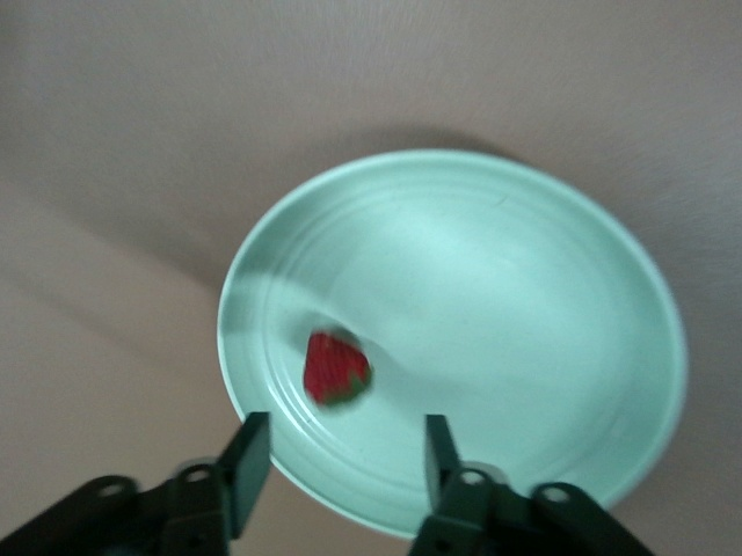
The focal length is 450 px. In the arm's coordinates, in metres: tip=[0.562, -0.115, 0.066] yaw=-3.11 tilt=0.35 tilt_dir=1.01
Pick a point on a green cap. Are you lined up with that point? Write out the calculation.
Green cap: pixel (356, 388)
Spot straight below the gripper: (379, 361)
Offset right in the picture: about -0.008 m
Offset up in the picture: about -0.007 m
Picture right, in the arm's axes = (cos(yaw), sin(yaw)) = (cos(-3.11), sin(-3.11)) = (-1.000, -0.032)
Picture up, in the arm's axes = (-sin(yaw), cos(yaw)) = (0.032, -1.000)
Move = offset right * picture right + offset up * picture up = -0.008 * (-1.000, -0.032) + (-0.007) * (0.032, -1.000) = (0.008, 0.007) m
Goal = tip + move = (0.562, -0.115) + (0.008, 0.007) = (0.570, -0.108) m
Length of the move = sqrt(0.008^2 + 0.007^2) = 0.011 m
Lined up (within 0.02 m)? 0.011 < 0.02, so yes
